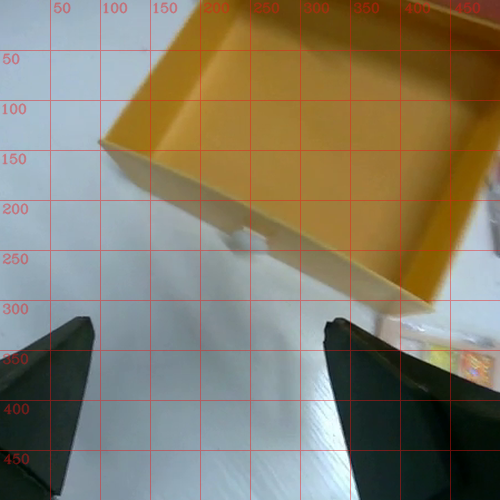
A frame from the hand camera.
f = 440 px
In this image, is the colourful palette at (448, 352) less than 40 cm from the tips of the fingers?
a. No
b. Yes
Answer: b
